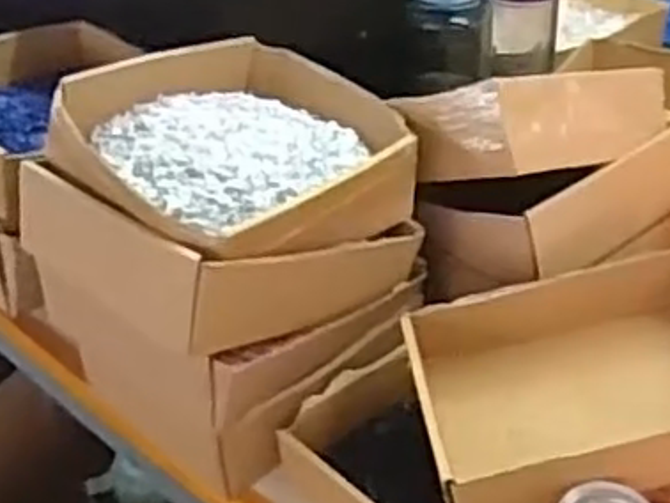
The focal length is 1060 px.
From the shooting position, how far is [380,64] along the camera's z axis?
94.4cm

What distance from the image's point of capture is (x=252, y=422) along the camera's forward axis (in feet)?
2.386

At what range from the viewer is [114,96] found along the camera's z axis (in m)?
0.774

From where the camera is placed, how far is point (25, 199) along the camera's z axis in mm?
761

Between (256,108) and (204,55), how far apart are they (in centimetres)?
7.2

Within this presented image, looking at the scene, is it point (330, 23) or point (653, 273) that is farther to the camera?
point (330, 23)

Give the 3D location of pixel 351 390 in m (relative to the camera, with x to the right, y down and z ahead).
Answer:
(0.012, 0.099, 0.760)

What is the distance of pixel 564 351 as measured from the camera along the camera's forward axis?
726 mm

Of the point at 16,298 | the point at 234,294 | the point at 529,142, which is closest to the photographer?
the point at 234,294

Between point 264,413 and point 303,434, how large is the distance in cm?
3.2

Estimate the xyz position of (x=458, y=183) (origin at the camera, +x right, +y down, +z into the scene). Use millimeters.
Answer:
(89, -49, 759)

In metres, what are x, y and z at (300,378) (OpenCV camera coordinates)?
(-0.024, 0.088, 0.745)

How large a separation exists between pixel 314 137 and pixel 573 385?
259 mm

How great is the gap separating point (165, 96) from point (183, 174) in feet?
0.339

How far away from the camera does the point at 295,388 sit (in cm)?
74.7

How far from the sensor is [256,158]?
73.9cm

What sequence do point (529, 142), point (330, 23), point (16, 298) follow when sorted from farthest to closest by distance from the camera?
1. point (330, 23)
2. point (16, 298)
3. point (529, 142)

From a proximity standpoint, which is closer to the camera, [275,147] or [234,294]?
[234,294]

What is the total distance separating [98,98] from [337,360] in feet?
0.821

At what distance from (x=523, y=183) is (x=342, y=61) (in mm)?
260

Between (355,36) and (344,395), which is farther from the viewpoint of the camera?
(355,36)

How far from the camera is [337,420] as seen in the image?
75.2 cm

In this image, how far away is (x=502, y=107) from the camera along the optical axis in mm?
733
